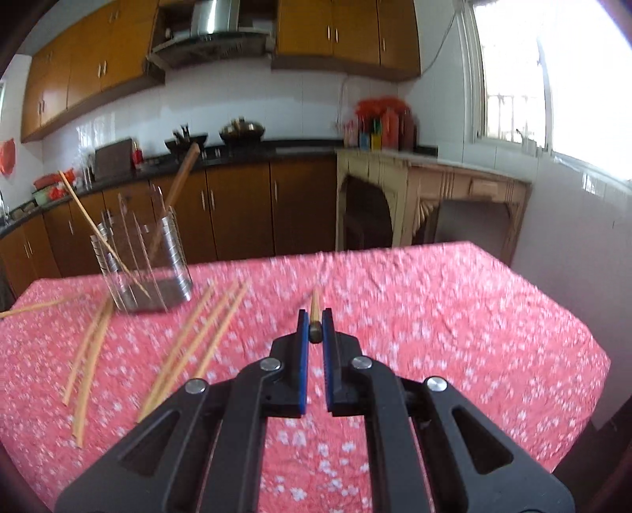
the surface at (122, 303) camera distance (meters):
0.276
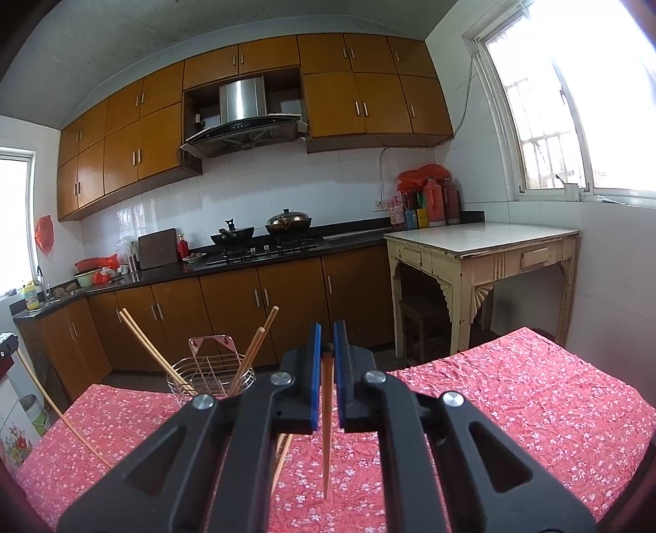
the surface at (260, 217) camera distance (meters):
1.858
